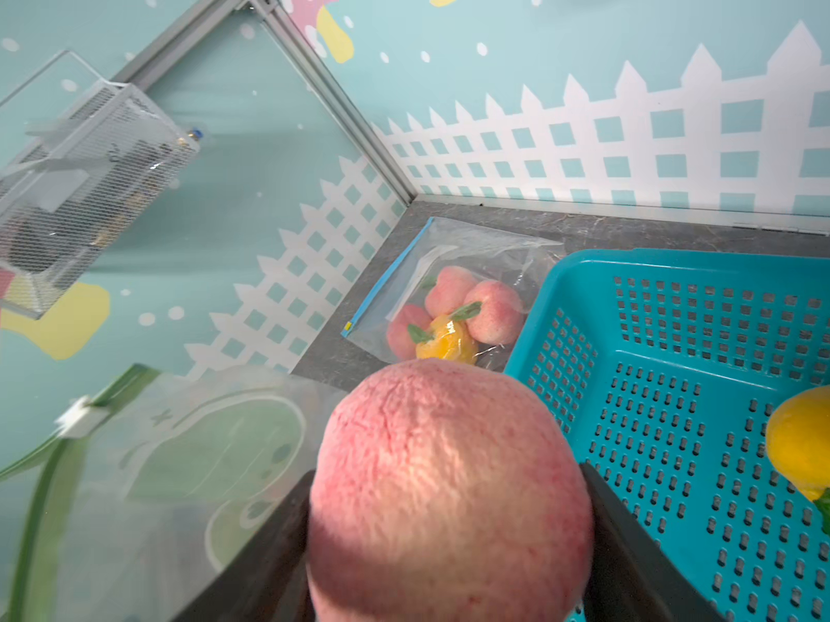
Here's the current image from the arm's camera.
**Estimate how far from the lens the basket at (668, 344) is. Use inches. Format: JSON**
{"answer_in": 13.1}

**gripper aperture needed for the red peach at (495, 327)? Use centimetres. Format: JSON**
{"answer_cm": 6.4}

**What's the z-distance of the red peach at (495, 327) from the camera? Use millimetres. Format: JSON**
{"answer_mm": 450}

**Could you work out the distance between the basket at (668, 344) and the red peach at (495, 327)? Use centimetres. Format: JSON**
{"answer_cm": 19.0}

